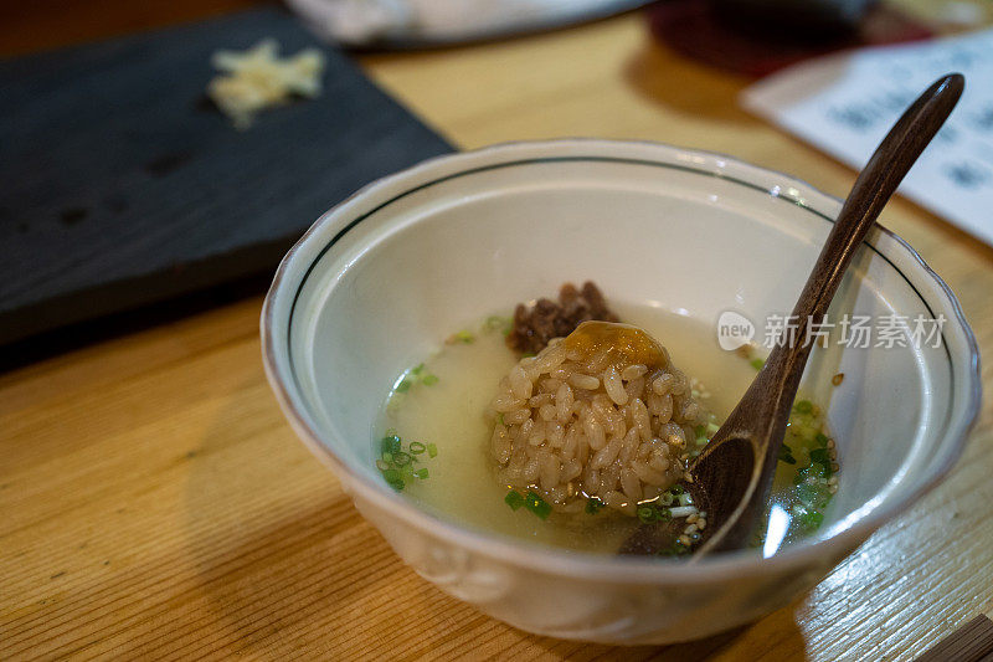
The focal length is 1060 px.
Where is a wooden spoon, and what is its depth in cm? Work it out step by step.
Pixel: (781, 375)
Edges: (658, 550), (952, 73)
Size in the image = √((952 - 658)² + (550 - 73)²) = 560 px
True size ≈ 10.7 cm
Distance = focal length · true size / size in the image = 1060 · 10.7 / 560 = 20.3 cm
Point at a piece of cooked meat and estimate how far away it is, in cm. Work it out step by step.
Pixel: (556, 317)
Edges: (507, 339), (602, 297)
Size in the image = √((602 - 507)² + (339 - 297)²) = 104 px
True size ≈ 2.4 cm
Distance = focal length · true size / size in the image = 1060 · 2.4 / 104 = 24.5 cm
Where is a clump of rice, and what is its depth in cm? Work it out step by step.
Pixel: (592, 426)
Edges: (495, 426), (704, 421)
Size in the image = √((704 - 495)² + (426 - 421)²) = 209 px
True size ≈ 4.1 cm
Distance = focal length · true size / size in the image = 1060 · 4.1 / 209 = 20.8 cm
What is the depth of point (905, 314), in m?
0.203
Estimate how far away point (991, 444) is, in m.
0.233
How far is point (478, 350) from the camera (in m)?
0.246
